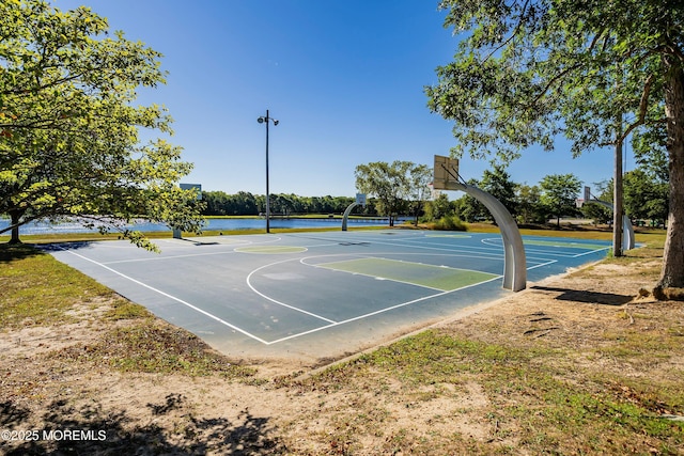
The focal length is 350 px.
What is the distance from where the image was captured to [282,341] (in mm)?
7449

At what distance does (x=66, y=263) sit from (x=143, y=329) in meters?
13.1

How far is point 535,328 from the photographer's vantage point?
24.9ft

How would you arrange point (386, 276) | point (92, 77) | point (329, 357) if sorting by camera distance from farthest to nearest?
point (386, 276)
point (329, 357)
point (92, 77)

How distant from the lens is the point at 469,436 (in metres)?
3.72

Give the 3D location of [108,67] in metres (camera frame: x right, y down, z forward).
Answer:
(-3.02, -2.08, 4.55)

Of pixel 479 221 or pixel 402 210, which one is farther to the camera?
pixel 479 221

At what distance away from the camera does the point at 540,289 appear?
11898 mm

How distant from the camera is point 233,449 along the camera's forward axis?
3705mm

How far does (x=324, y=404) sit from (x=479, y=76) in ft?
25.0

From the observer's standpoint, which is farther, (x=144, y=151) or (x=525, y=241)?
(x=525, y=241)

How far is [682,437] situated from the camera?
11.5ft

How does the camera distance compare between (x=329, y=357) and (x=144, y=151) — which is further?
(x=329, y=357)

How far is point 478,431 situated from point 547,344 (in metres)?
3.64

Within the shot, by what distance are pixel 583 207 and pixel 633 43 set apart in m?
70.8

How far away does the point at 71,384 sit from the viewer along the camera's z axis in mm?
5195

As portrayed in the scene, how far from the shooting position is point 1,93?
3096 millimetres

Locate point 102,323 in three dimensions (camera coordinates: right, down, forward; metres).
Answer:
(-5.65, 2.24, 8.28)

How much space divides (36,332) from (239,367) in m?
5.03

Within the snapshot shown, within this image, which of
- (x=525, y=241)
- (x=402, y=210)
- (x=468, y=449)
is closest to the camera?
(x=468, y=449)

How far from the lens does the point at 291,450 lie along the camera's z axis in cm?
363

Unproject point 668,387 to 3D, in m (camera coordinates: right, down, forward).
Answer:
(4.28, 2.09, 4.61)

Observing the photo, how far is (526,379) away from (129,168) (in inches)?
252
